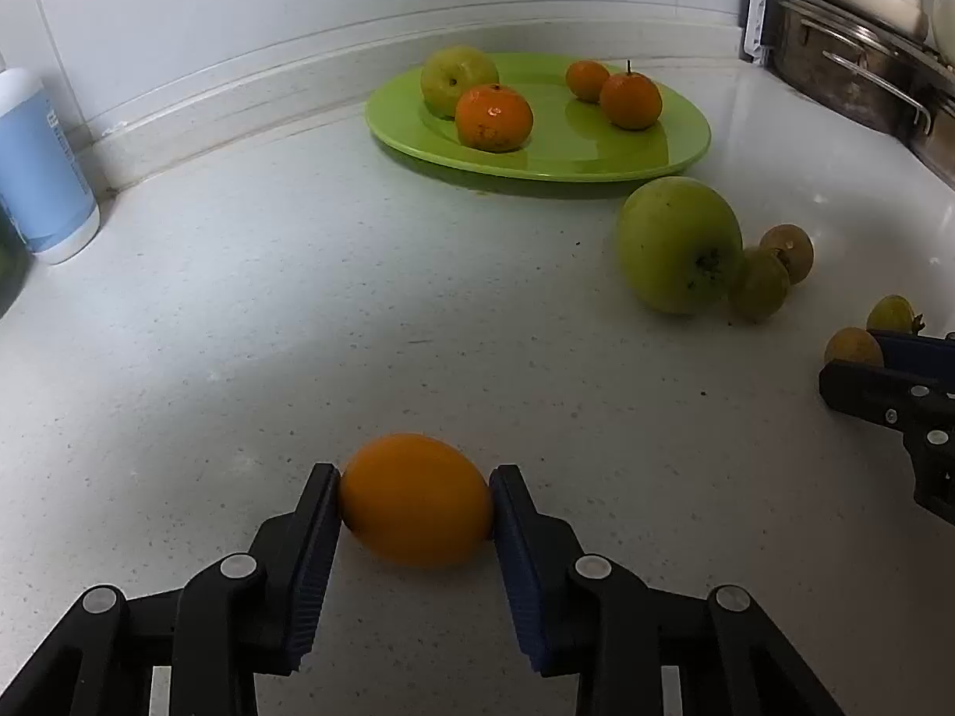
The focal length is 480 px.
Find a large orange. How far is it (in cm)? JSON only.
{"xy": [413, 496], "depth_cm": 10.2}
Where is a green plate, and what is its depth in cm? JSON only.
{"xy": [574, 145], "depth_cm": 24.9}
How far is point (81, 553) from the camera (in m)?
0.13
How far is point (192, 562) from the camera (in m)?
0.12
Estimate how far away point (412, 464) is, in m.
0.11
